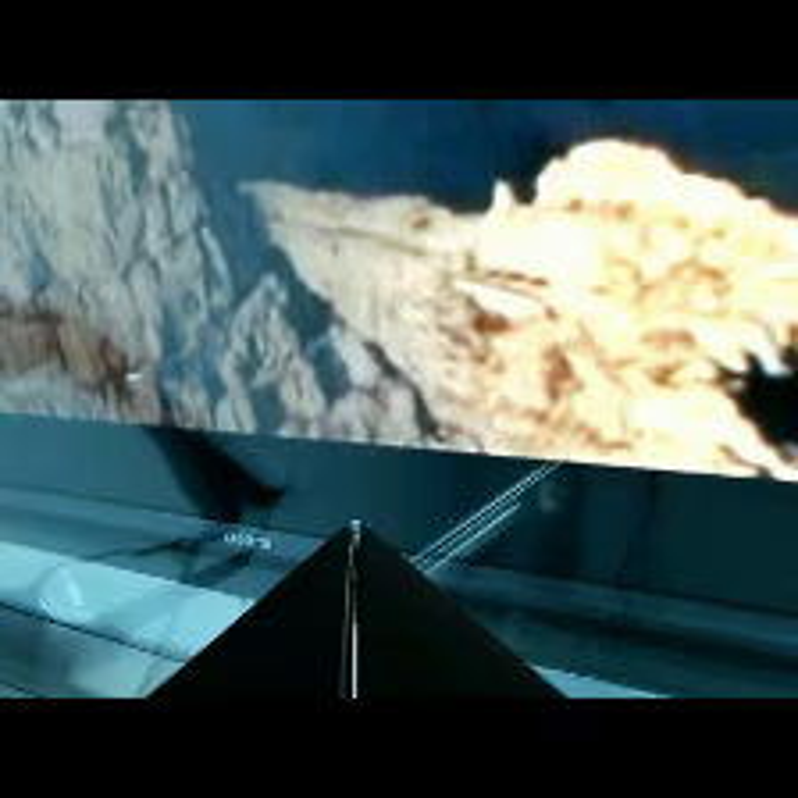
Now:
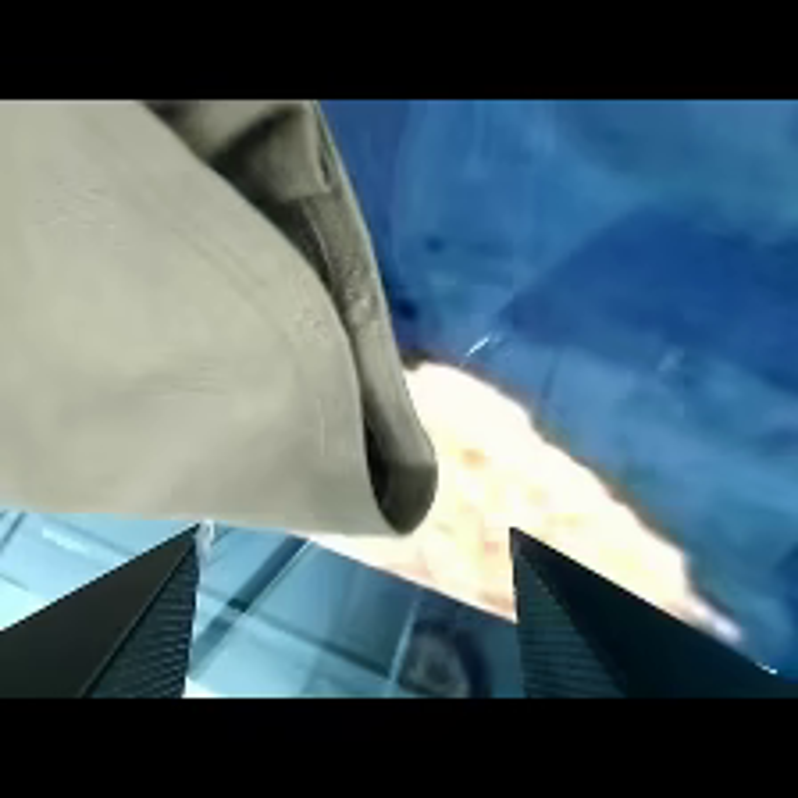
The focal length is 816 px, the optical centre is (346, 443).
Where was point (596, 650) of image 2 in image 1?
on the gripper
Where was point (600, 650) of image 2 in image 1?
on the gripper
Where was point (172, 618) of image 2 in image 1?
on the gripper
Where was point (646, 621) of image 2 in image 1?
on the gripper
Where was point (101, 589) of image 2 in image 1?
on the gripper
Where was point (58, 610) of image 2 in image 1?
on the gripper
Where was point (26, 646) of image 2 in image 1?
on the gripper
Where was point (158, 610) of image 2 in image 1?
on the gripper
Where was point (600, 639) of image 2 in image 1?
on the gripper
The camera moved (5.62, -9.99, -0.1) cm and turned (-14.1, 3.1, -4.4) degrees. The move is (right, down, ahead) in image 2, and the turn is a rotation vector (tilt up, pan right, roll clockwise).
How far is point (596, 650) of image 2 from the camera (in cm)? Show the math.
Same point in image 1: it moves with the camera, so can't triangulate
Estimated depth ≈ 14.6 cm
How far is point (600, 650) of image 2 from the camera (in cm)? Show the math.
Same point in image 1: it moves with the camera, so can't triangulate
Estimated depth ≈ 14.5 cm
